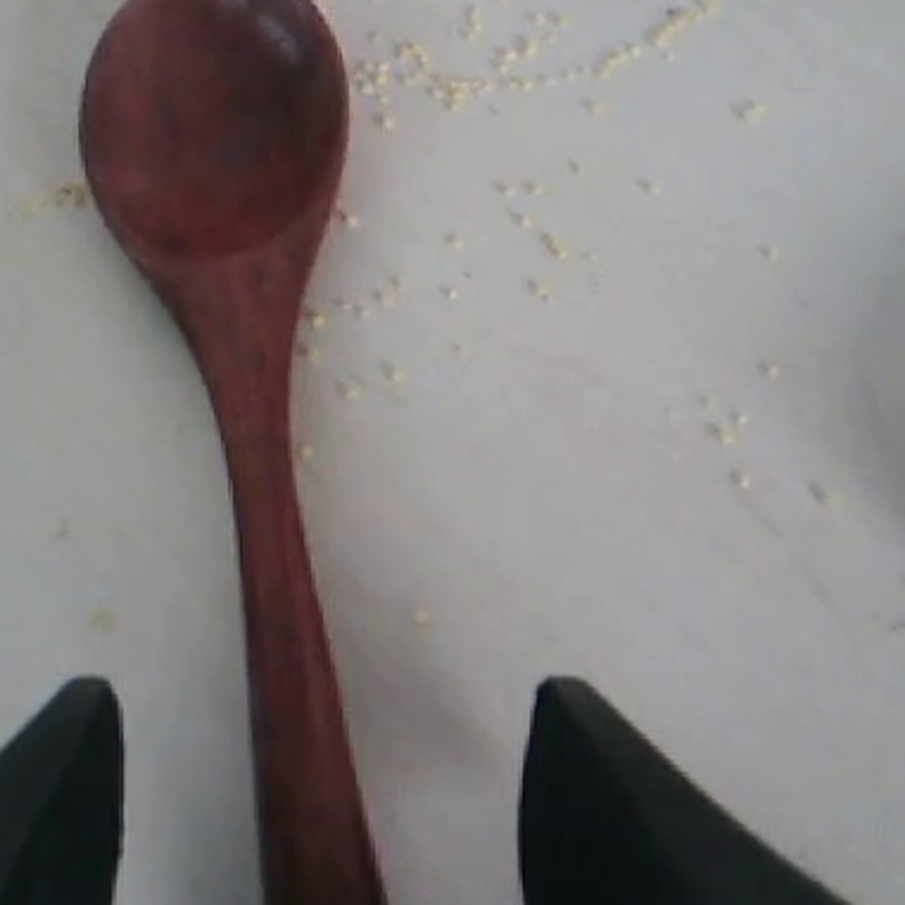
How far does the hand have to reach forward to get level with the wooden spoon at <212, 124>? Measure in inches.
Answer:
3.1
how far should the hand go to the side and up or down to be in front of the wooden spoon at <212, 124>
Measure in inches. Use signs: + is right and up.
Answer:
-0.6, 2.2
